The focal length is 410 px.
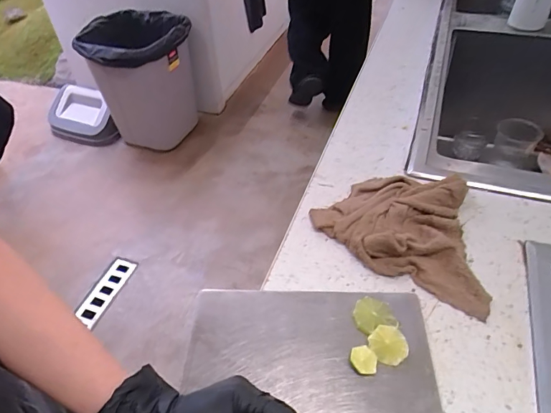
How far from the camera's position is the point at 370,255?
456mm

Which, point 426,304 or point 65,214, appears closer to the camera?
point 426,304

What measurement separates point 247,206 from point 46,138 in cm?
106.3

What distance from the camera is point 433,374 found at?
0.36m

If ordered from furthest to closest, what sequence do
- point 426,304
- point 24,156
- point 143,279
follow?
point 24,156 → point 143,279 → point 426,304

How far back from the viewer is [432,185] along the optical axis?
509 millimetres

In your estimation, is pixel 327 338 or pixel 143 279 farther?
pixel 143 279

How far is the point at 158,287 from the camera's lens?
1368 millimetres

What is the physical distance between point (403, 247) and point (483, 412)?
166 millimetres

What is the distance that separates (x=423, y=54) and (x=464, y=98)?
0.791 feet

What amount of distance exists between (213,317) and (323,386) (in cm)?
12.8

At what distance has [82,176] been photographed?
1.80m

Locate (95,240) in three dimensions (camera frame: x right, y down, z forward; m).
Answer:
(-0.675, 0.128, 1.545)

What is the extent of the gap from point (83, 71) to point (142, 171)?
0.85 metres

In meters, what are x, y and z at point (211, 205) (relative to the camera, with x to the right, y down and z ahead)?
(-0.257, -0.004, 1.647)

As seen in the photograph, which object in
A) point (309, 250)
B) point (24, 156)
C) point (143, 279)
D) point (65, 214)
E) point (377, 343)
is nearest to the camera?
point (377, 343)

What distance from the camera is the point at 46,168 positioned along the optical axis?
1808 mm

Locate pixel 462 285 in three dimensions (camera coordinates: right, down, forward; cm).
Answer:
(19.4, 8.2, 42.6)

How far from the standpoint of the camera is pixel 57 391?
28.5cm

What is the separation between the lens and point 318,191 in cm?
54.5

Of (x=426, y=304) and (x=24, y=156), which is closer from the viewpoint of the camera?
(x=426, y=304)

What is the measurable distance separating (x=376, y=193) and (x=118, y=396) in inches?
14.08

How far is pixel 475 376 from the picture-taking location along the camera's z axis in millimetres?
365
